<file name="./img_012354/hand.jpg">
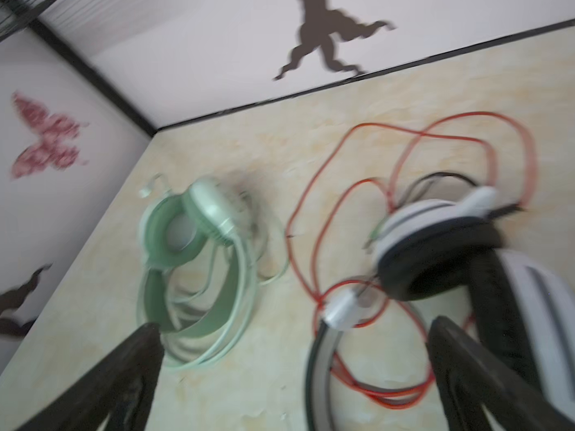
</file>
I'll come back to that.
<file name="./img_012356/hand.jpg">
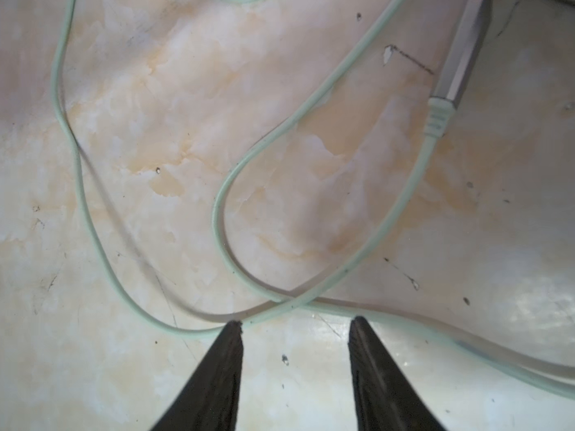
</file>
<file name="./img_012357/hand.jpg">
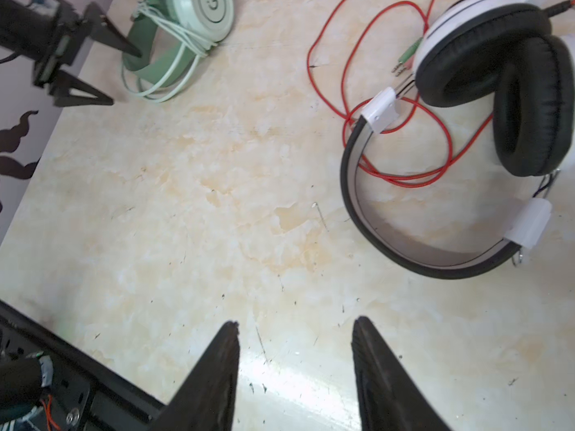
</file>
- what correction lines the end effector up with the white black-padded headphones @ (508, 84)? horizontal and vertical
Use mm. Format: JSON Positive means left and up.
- {"left_mm": -184, "up_mm": 48}
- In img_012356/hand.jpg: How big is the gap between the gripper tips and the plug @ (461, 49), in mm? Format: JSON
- {"estimate_mm": 117}
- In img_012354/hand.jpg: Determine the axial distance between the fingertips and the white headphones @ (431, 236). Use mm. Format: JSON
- {"estimate_mm": 97}
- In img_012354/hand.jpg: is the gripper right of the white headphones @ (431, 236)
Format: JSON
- {"estimate": false}
